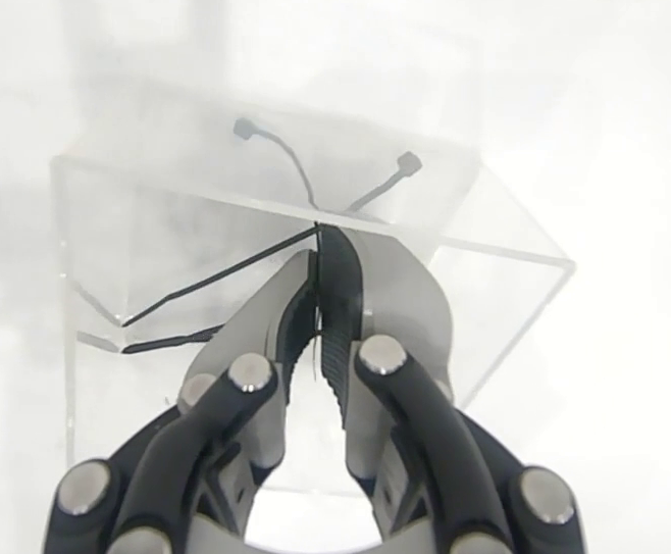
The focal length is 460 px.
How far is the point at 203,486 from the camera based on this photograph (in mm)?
72

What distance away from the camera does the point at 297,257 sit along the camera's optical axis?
0.121 metres

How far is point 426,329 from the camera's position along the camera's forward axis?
0.101m

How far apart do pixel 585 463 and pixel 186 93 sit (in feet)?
0.805

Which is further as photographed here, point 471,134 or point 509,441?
point 509,441

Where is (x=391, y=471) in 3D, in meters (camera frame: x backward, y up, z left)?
(-0.087, -0.036, -0.010)

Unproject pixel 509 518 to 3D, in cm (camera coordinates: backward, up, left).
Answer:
(-7.1, -3.5, -2.6)

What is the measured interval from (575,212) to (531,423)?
111 millimetres

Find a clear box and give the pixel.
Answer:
(520, 294)

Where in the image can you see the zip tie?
(240, 132)

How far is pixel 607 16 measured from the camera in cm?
10.1

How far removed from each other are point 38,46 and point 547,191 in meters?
0.131

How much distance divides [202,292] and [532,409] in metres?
0.148

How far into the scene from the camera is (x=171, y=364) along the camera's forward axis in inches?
6.22

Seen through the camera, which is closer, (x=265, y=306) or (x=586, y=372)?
(x=265, y=306)

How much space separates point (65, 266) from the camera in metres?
0.127

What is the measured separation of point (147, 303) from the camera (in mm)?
138

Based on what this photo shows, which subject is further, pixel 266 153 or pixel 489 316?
pixel 489 316

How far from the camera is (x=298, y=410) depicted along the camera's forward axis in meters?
0.183
